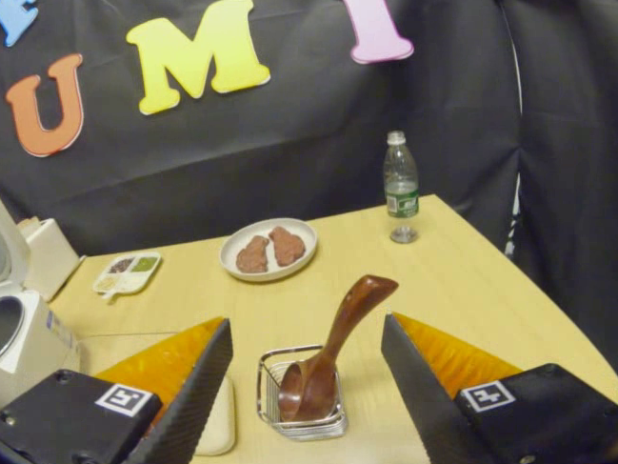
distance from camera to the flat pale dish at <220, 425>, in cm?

26.3 cm

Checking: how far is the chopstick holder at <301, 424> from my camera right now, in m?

0.224 m

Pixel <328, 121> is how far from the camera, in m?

0.721 m

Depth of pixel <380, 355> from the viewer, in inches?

13.8 in

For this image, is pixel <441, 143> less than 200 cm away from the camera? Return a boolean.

true

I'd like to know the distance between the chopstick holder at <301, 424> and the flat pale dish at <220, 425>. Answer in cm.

10.8 cm

